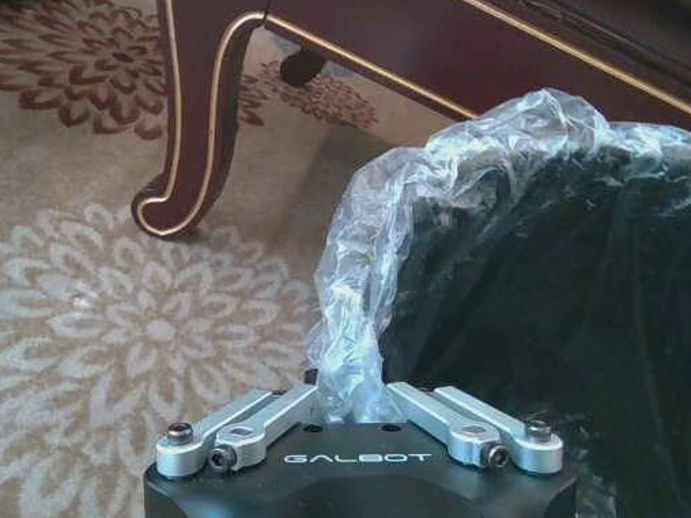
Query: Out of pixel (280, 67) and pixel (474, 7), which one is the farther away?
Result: pixel (280, 67)
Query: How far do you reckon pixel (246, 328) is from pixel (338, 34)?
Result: about 34.2 cm
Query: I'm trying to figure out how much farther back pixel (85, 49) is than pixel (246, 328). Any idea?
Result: about 33.7 cm
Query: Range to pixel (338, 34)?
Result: about 51.1 cm
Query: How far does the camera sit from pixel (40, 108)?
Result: about 78.6 cm
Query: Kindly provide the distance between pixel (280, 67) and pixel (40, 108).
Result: about 61.5 cm
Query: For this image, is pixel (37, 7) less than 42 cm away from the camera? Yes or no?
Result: no
